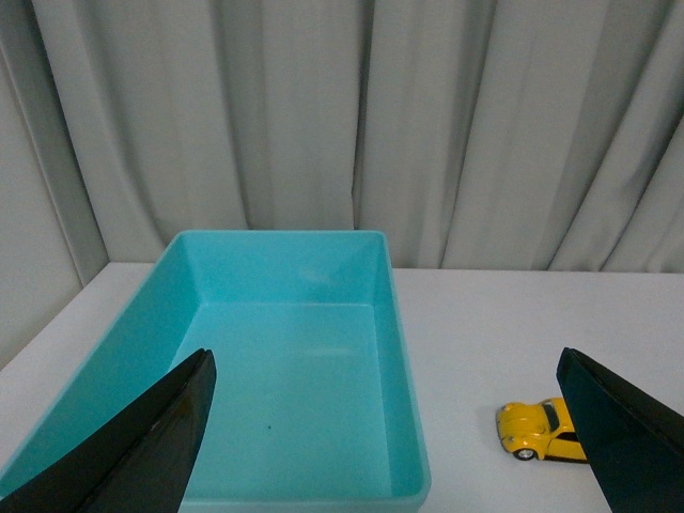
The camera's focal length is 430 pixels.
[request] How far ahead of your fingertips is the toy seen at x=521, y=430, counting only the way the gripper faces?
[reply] 156 millimetres.
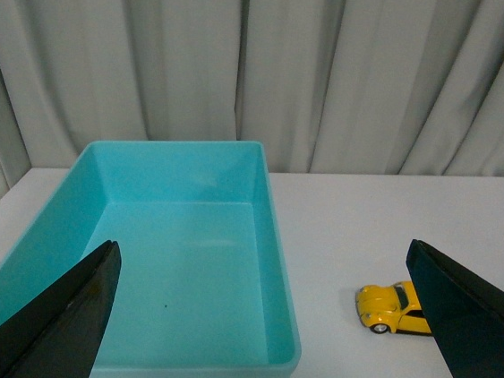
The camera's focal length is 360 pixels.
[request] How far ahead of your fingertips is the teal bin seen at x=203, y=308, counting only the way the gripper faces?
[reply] 172 millimetres.
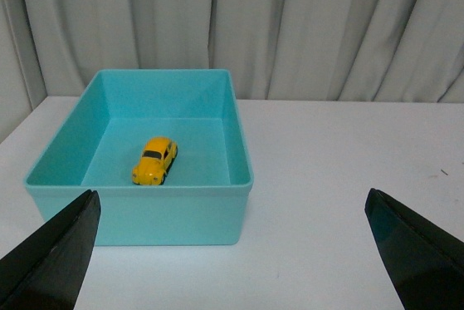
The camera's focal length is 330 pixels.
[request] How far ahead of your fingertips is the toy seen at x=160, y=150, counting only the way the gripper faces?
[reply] 297 millimetres.
